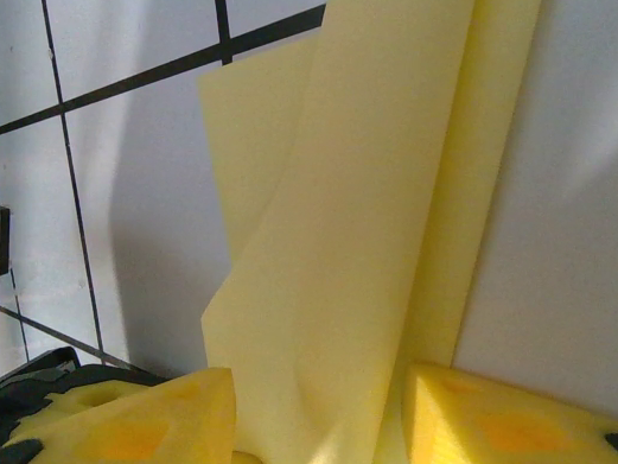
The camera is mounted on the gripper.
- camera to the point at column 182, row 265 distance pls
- About 14.1 cm
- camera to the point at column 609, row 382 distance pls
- About 7.1 cm
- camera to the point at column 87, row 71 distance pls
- About 15.8 cm
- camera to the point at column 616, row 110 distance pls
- About 6.3 cm
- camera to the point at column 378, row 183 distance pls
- About 8.3 cm
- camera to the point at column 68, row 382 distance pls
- About 14.2 cm
